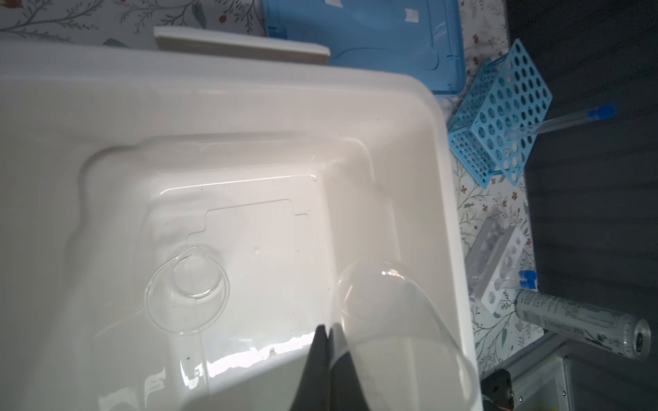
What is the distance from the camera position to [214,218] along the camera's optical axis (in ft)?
0.835

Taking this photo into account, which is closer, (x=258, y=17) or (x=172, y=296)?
(x=172, y=296)

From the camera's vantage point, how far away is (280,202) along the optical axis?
0.284m

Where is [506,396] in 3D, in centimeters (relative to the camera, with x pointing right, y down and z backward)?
(31.9, 32.1, -42.1)

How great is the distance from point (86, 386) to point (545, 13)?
0.825m

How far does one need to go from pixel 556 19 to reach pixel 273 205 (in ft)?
2.172

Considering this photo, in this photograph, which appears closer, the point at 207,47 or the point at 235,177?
the point at 207,47

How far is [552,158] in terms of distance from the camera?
1.657ft

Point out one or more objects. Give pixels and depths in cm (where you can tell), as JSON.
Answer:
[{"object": "clear beaker", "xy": [398, 321]}, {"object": "tub", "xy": [247, 87], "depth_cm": 11.2}]

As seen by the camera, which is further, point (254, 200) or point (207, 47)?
point (254, 200)

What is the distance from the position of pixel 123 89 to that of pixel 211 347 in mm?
244

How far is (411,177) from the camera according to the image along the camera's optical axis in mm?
178

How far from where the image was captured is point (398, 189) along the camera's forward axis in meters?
0.192

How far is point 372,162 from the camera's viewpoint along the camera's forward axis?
8.52 inches

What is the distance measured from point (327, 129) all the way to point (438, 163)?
3.30 inches

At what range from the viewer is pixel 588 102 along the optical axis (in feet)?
1.461

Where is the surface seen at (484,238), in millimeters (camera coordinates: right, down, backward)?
(274, 54, -413)

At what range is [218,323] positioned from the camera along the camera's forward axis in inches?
9.92
